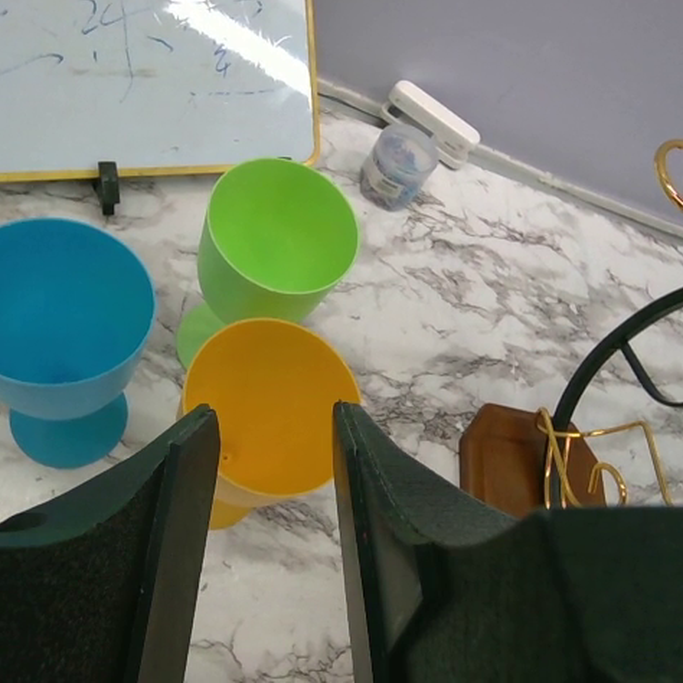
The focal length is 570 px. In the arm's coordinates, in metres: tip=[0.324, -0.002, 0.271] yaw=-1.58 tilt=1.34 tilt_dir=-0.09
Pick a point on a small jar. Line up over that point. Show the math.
Small jar: pixel (401, 163)
Going straight down, the gripper lands at: (165, 537)
Offset right in the picture: about 0.170 m
Offset up in the picture: about 0.317 m
Picture right, in the arm's axes = (cos(yaw), sin(yaw)) = (cos(-1.58), sin(-1.58)) = (-0.009, -1.000)
Picture up, in the arm's axes = (-sin(yaw), cos(yaw)) = (1.000, -0.009)
Move = offset right * picture right + offset up * picture up = 0.170 * (-0.009, -1.000) + 0.317 * (1.000, -0.009) = (0.315, -0.173) m
Target = tip + move = (0.324, -0.002) + (0.315, -0.173) = (0.639, -0.175) m
Length of the move = sqrt(0.315^2 + (-0.173)^2) = 0.359 m
Lined up already (within 0.02 m)? 0.359 >= 0.02, so no
